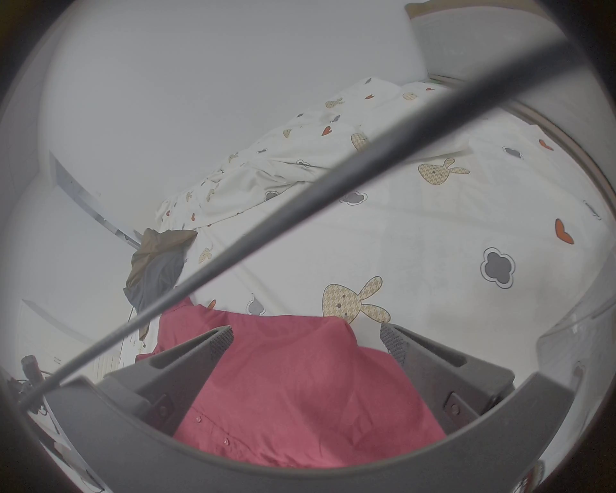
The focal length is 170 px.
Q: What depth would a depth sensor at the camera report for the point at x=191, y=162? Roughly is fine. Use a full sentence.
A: The photo places the point at x=191, y=162 at a depth of 85 cm.
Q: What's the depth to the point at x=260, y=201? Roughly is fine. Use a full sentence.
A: The point at x=260, y=201 has a depth from the camera of 45 cm.
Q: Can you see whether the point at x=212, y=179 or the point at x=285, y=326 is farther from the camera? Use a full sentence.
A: Comparing how far the point at x=212, y=179 and the point at x=285, y=326 are from the camera, the farther is the point at x=212, y=179.
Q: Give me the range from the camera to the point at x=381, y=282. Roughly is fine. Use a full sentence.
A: In camera coordinates, the point at x=381, y=282 has a depth of 18 cm.
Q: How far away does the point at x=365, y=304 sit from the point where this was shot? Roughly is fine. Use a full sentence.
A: The point at x=365, y=304 has a depth from the camera of 18 cm.
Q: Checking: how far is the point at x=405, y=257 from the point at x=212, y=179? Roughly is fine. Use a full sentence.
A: The segment joining the point at x=405, y=257 and the point at x=212, y=179 has a length of 80 cm.
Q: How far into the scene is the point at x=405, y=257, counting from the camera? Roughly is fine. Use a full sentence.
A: The distance from the camera to the point at x=405, y=257 is 18 cm.
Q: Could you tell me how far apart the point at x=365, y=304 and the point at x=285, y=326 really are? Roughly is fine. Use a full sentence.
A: The point at x=285, y=326 lies at a distance from the point at x=365, y=304 of about 10 cm.
